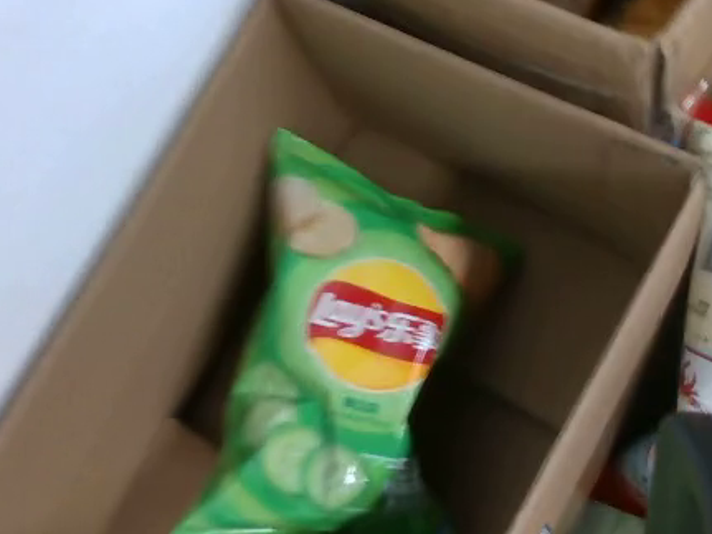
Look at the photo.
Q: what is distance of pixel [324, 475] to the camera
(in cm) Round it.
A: 44
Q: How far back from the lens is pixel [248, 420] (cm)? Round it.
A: 45
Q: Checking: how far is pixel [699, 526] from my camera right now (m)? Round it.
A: 0.09
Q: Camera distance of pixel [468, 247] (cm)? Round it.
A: 46
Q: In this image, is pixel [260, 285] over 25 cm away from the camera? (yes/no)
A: yes
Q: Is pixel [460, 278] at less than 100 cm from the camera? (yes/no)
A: yes
